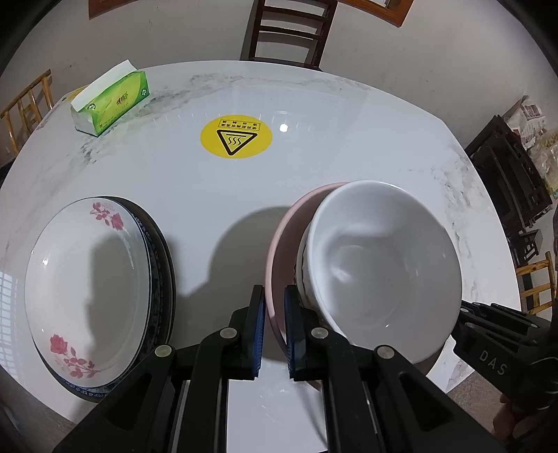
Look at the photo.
[request] Camera distance of the white bowl at (383, 265)?
Options: 1.8 in | 2.7 in | 4.0 in | 6.0 in
[reply] 6.0 in
[request] Say how far the white bowl at (383, 265) is from the spot at pixel (241, 291).
Options: 14.5 in | 4.8 in | 8.3 in
[reply] 4.8 in
[request] Can you tell how far the wider pink bowl at (279, 240) is from the camera?
Options: 2.4 in | 7.6 in | 5.2 in | 3.6 in
[reply] 5.2 in
[request] distance the wider pink bowl at (279, 240) and the dark blue-rimmed plate at (164, 265)
Options: 10.6 in | 3.7 in | 6.3 in
[reply] 3.7 in
[request] I'd like to know which is nearer the camera: the dark blue-rimmed plate at (164, 265) or the spot at pixel (356, 142).
Options: the dark blue-rimmed plate at (164, 265) | the spot at pixel (356, 142)
[reply] the dark blue-rimmed plate at (164, 265)
[request] is the camera less than 6.6 in away from the spot at pixel (353, 131)
Options: Yes | No
[reply] No
[request] Tell me whether the spot at pixel (236, 227) is closer to the camera than the spot at pixel (136, 314).
Options: Yes | No
[reply] No
